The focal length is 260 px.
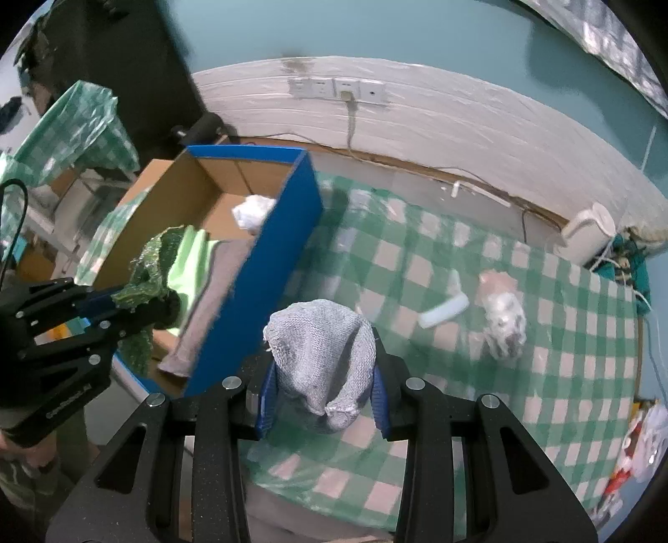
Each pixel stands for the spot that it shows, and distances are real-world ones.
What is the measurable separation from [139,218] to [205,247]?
0.115 metres

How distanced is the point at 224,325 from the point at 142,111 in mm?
1012

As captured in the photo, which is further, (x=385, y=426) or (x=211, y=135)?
(x=211, y=135)

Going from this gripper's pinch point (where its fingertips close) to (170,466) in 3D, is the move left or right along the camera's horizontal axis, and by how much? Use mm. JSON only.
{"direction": "left", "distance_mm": 43}

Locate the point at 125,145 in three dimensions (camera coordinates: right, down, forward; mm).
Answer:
(-577, -364, 520)

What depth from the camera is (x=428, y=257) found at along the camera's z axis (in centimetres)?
31.1

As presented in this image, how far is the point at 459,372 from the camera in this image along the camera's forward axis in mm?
255

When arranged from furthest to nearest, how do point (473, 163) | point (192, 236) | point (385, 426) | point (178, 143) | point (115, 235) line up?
point (178, 143), point (473, 163), point (115, 235), point (192, 236), point (385, 426)

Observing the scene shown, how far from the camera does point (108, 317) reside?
112 mm

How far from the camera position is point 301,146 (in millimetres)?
976

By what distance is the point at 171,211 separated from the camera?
354mm

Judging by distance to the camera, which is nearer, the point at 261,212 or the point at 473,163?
the point at 261,212

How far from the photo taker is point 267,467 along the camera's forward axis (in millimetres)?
214

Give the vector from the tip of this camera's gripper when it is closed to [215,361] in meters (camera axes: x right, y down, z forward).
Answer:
(-0.097, 0.045, 0.077)

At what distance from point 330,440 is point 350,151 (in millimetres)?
930

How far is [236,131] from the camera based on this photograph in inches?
40.95

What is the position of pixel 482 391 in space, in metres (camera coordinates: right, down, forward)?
(0.191, 0.144, 0.240)

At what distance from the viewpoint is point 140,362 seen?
14.5 cm

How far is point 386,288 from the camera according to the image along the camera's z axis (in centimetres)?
30.0

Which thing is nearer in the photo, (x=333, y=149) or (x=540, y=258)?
(x=540, y=258)

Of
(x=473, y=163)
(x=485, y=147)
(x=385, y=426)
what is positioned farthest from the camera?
(x=473, y=163)

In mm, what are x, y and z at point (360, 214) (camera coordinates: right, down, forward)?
(49, -75, 336)

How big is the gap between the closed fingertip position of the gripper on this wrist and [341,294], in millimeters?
166

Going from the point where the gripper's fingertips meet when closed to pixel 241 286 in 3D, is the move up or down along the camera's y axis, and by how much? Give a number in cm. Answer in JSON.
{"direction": "up", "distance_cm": 2.2}

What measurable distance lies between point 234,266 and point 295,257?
0.079 metres

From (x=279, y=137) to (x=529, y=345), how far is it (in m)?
1.096

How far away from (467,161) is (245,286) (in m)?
0.828
